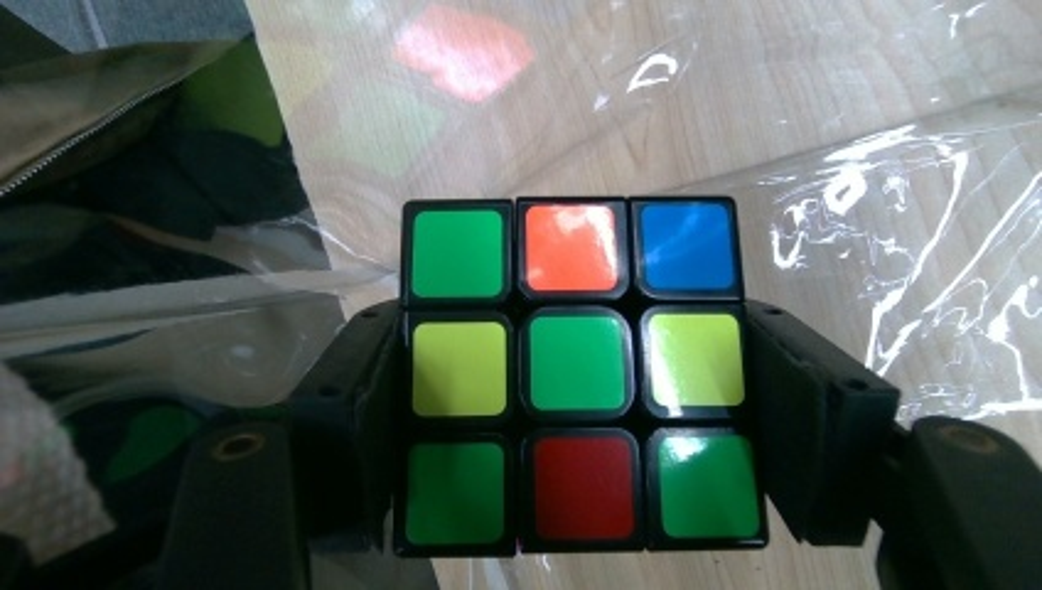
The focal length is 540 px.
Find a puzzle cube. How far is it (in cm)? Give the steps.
Position in the image: (573, 374)
Edge pixels: (571, 200), (581, 549)
Size in the image = √((581 − 571)² + (549 − 200)²) = 349 px
Physical size ≈ 5.7 cm
Depth = focal length × physical size / size in the image = 540 × 5.7 / 349 = 8.8 cm
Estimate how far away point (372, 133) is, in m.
0.206
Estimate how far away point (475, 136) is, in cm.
20.1
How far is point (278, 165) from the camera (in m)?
0.285
